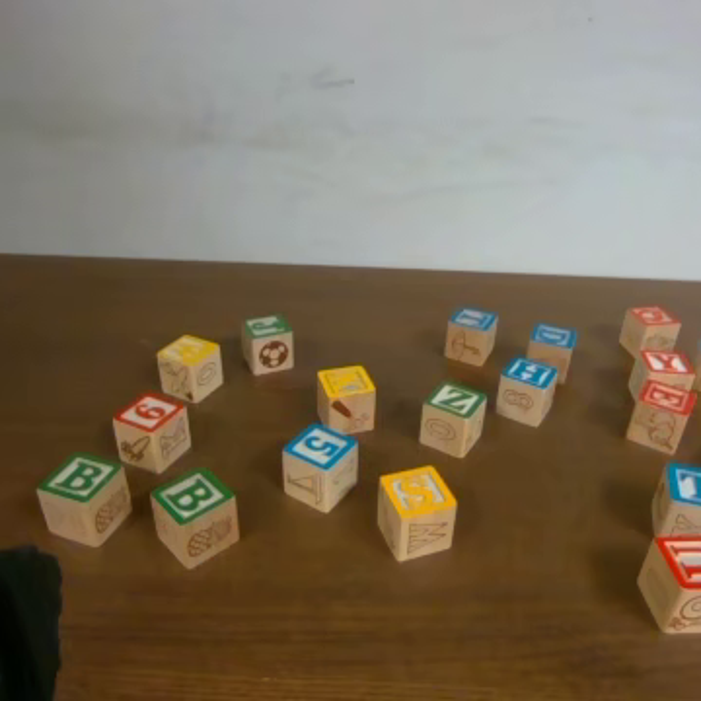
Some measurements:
Which direction, right or left, would a robot push the cube at pixel x=195, y=503 to get it to the yellow block at pixel x=415, y=487?
Right
Is the cube at pixel x=195, y=503 narrow enough to grasp if the fingers open to 0.7 in? (yes/no)
No
